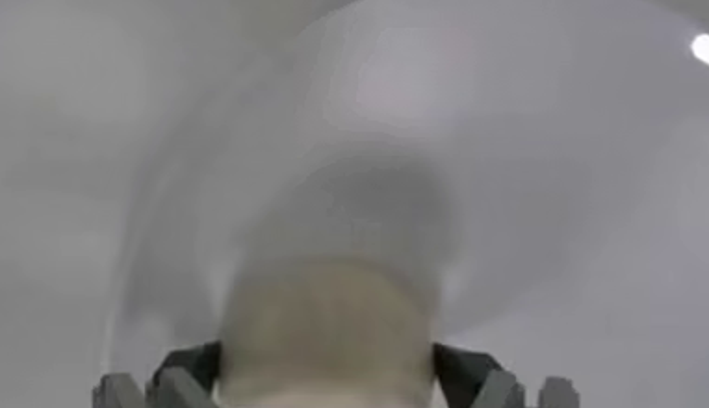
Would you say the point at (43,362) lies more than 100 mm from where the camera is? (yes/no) yes
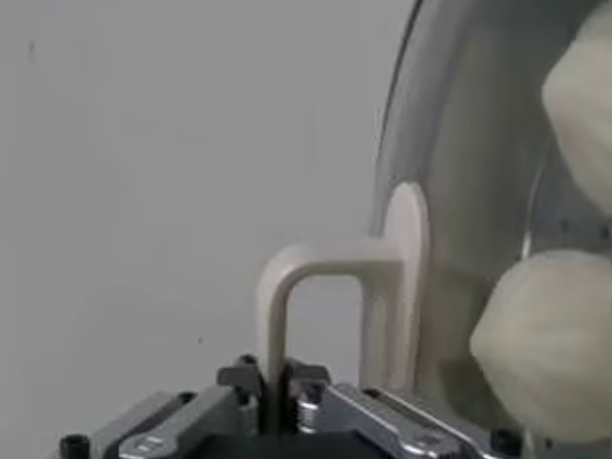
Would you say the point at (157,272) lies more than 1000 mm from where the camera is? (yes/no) no
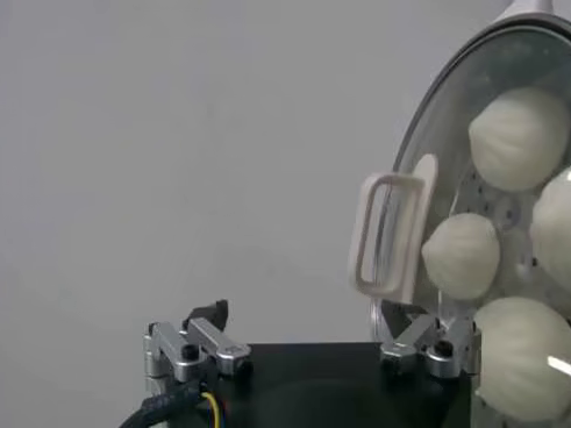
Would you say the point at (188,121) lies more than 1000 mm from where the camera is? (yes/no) no
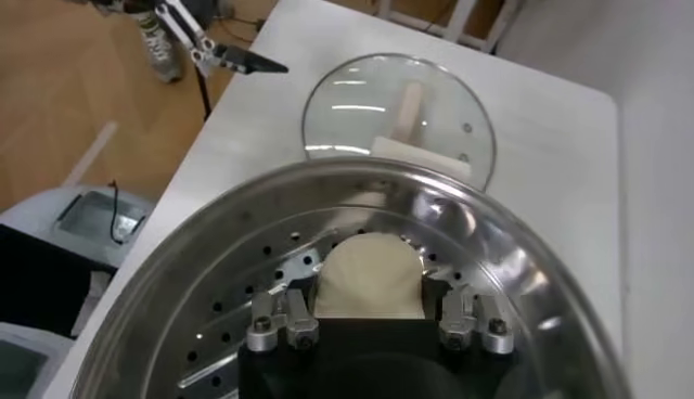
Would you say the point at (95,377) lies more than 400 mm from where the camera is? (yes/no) no
